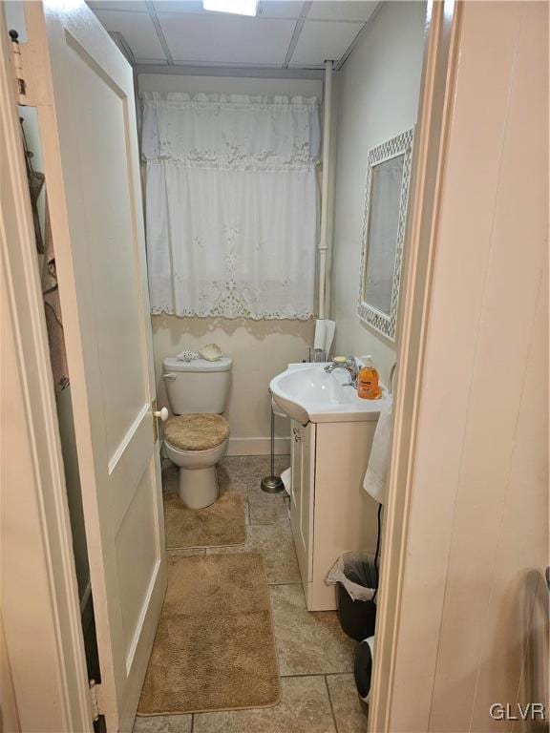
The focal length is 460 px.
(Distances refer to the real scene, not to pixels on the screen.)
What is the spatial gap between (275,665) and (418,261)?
5.16 feet

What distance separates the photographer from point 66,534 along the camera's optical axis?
3.48ft

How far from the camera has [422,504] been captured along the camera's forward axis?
99 centimetres

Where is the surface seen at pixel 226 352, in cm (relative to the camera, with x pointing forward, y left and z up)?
(309, 32, 9)

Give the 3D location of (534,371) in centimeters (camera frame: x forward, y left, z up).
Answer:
(92, -52, -1)

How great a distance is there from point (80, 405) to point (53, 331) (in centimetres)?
19

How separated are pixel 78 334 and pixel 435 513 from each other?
87 cm

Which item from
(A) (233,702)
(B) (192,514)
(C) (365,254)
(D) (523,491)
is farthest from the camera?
(B) (192,514)

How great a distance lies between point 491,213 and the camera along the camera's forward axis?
0.84m

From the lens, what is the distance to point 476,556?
1.04 meters

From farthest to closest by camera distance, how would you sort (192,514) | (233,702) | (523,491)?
(192,514), (233,702), (523,491)

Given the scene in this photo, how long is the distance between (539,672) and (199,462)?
1759 mm

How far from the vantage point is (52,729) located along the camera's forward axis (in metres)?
1.12

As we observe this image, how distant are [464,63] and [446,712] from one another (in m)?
1.43

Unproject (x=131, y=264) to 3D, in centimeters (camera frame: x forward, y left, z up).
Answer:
(150, 46, 33)

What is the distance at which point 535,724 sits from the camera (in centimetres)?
113

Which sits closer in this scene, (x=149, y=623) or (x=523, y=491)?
(x=523, y=491)

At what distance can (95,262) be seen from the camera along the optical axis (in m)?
1.16

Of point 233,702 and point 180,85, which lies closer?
point 233,702

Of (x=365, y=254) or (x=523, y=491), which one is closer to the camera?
(x=523, y=491)

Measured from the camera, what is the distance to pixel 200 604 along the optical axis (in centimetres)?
199

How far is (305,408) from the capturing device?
1.76 meters

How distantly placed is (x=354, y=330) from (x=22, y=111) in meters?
1.75
